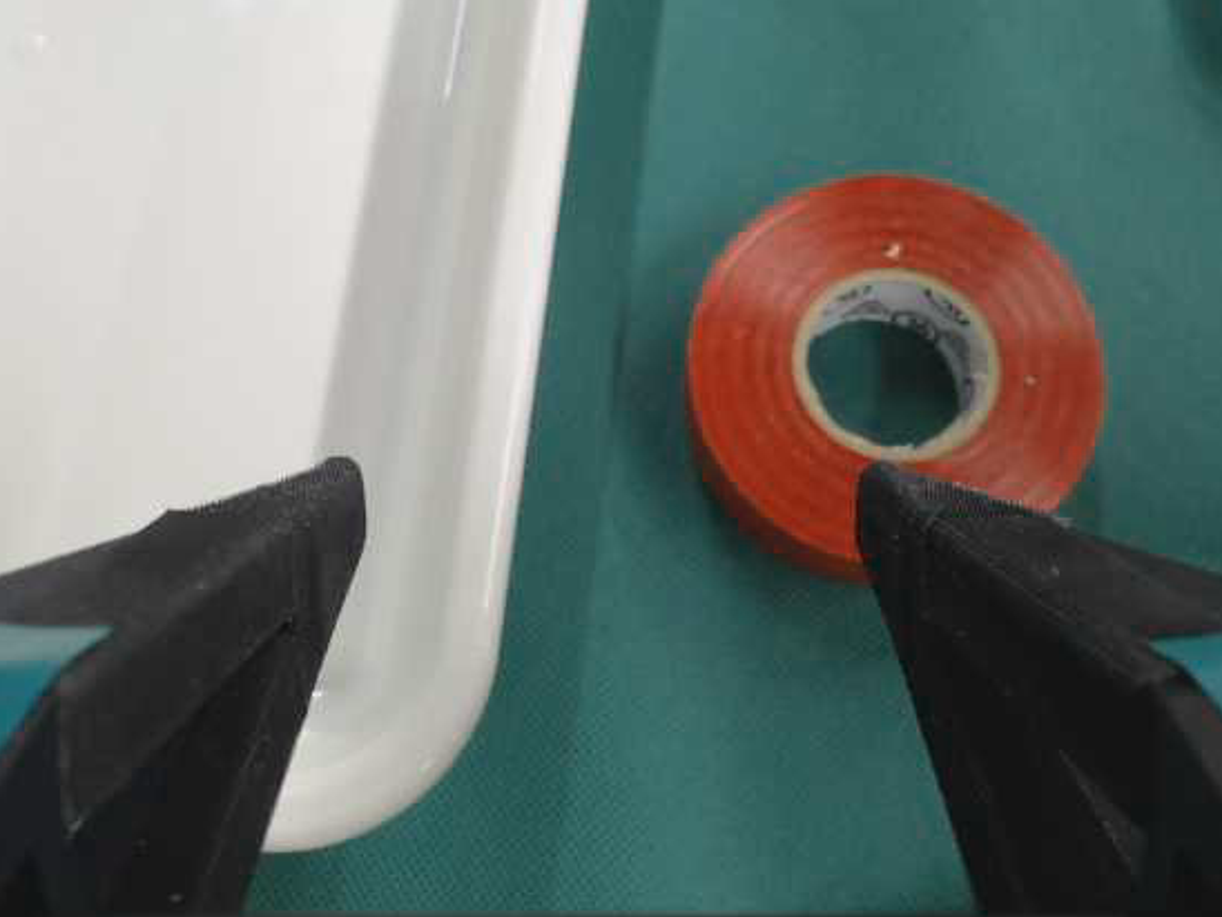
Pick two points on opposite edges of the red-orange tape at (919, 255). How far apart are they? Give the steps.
True size: about 7.5 cm
Edges: (697, 437), (1081, 292)
Size in pixels = sqrt((1081 - 697)^2 + (437 - 292)^2) = 410 px
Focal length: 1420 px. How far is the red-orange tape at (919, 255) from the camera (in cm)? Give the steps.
Depth = focal length * true size / size in pixels = 1420 * 7.5 / 410 = 26.0 cm
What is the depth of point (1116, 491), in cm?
26.4
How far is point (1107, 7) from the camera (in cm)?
29.5
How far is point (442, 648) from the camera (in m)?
0.21
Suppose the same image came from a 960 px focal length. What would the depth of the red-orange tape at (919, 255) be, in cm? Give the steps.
Depth = focal length * true size / size in pixels = 960 * 7.5 / 410 = 17.6 cm
